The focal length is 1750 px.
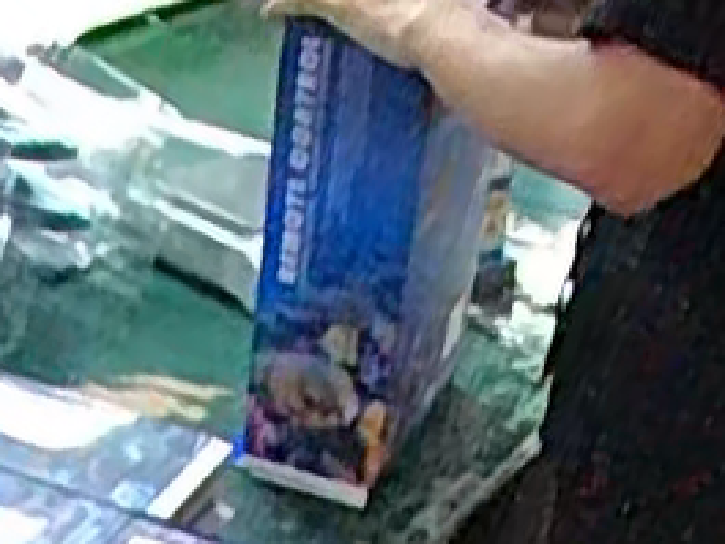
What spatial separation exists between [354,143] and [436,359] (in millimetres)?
313

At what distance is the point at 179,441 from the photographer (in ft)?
3.877

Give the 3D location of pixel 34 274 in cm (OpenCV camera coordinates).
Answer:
(-27.8, 0.2, 147.9)

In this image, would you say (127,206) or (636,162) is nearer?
(636,162)

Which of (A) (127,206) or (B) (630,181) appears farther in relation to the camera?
(A) (127,206)

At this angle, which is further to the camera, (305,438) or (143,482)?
(305,438)

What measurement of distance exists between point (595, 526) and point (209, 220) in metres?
0.482

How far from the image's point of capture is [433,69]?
105.3cm

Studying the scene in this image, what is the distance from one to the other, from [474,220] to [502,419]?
8.74 inches

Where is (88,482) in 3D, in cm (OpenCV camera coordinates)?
(-18.4, 14.1, 116.7)

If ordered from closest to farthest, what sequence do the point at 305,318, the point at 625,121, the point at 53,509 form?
the point at 625,121 < the point at 53,509 < the point at 305,318

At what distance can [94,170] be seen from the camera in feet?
5.039

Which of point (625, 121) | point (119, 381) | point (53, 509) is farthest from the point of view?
point (119, 381)

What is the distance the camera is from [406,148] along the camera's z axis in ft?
4.047

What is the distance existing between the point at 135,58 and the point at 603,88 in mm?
1545

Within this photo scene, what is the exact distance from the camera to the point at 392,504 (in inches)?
50.64

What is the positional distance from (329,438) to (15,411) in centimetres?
23.0

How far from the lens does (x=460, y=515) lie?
1.290 meters

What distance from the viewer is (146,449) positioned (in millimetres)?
1185

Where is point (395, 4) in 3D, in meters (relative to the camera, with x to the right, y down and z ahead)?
(0.021, -0.171, 1.124)

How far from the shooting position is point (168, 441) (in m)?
1.185

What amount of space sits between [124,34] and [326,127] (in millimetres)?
1156

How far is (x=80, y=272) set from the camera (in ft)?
4.925
